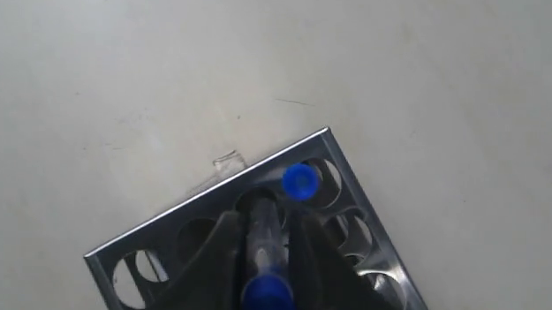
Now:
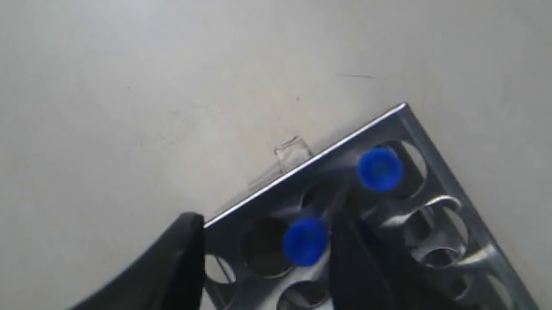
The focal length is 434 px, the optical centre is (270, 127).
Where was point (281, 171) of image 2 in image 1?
[217, 180]
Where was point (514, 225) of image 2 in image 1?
[418, 240]
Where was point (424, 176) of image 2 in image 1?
[339, 189]
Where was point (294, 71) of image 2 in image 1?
[237, 91]
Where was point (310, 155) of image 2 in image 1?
[245, 166]
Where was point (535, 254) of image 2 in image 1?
[434, 267]
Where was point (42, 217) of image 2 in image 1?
out of view
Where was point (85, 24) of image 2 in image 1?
[36, 28]
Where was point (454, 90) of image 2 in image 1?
[375, 119]
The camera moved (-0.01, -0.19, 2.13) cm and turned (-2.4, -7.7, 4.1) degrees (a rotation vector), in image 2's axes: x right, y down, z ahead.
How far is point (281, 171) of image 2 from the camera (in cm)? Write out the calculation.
Same point in image 1: (217, 180)
Lens distortion: small
With the camera's turn undone = (217, 180) rotated by (2.4, 7.7, -4.1) degrees = (279, 163)
Disparity in y = 163 - 171 = -8 px, too small to triangulate
Estimated depth ≈ 23.9 cm
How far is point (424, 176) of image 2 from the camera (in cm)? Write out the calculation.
Same point in image 1: (339, 189)
Lens distortion: small
With the camera's turn undone = (339, 189) rotated by (2.4, 7.7, -4.1) degrees = (404, 165)
Disparity in x = 404 - 424 = -20 px
Pixels from centre = 404 - 270 = 134 px
Depth = (focal length × move right - pixels from centre × move ahead) / disparity = (434 × (-0.01) - 134 × 2.13) / (-20) = (-4.34 - 285.42) / (-20) = -289.76 / (-20) = 14.5 cm
